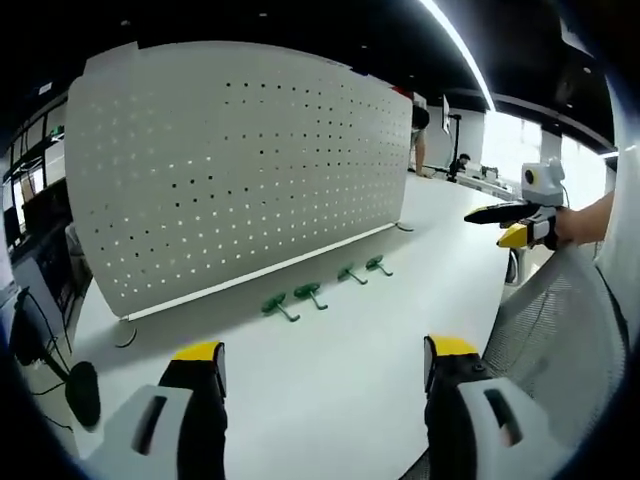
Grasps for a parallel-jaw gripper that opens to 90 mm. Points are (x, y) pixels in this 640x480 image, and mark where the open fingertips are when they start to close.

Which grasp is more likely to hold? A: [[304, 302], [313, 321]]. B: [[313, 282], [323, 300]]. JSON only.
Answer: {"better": "B", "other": "misses"}

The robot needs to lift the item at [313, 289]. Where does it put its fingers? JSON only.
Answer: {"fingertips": [[296, 283], [318, 305]]}

